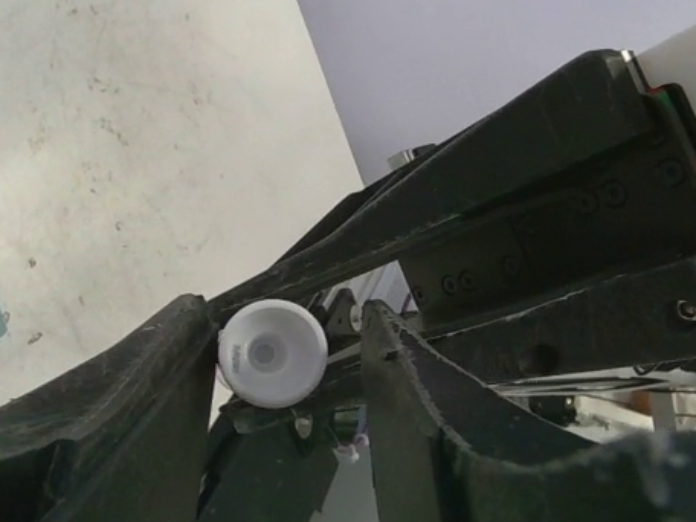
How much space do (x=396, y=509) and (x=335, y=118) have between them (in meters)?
0.748

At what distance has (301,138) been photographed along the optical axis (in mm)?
716

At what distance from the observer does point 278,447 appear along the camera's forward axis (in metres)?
0.599

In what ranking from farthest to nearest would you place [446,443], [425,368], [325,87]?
[325,87] → [425,368] → [446,443]

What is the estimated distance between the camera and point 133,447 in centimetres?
8.2

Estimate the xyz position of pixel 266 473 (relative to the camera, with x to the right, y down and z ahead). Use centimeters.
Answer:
(-7.2, 18.5, 57.8)

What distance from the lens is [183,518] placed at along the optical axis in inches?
4.48

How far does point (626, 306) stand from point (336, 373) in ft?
0.235

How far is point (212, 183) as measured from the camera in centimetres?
55.9

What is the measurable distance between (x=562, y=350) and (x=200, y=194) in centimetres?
42.4

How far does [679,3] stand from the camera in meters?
0.689

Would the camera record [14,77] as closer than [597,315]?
No

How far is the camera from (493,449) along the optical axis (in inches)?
2.81

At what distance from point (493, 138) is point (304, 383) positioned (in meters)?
0.079

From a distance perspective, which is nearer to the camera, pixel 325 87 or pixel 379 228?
pixel 379 228

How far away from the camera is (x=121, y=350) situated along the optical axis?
106mm

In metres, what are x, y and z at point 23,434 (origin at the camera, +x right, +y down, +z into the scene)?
(-0.036, 0.019, 0.071)

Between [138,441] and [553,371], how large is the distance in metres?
0.113

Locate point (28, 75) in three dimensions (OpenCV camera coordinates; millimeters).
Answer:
(-201, -116, 397)

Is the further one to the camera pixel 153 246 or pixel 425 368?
pixel 153 246

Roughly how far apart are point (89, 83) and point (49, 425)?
41.9 cm

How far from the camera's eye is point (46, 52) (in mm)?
410

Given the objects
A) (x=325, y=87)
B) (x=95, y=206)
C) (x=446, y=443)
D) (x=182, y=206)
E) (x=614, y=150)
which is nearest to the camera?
(x=446, y=443)
